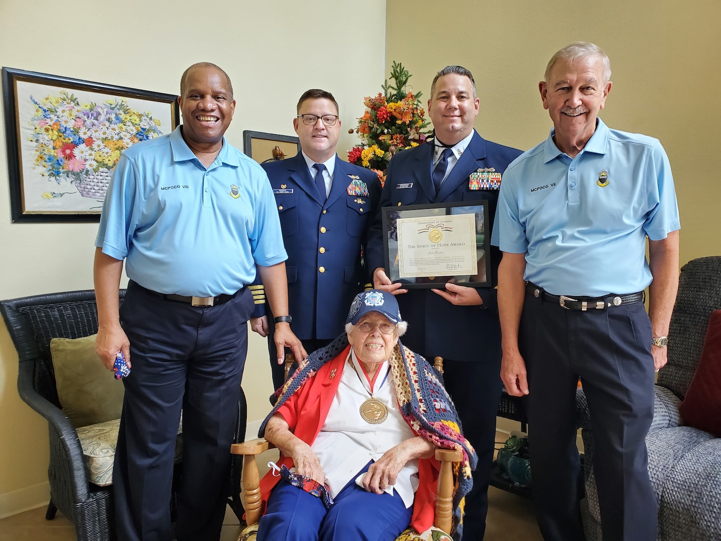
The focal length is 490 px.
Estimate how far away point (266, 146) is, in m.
3.352
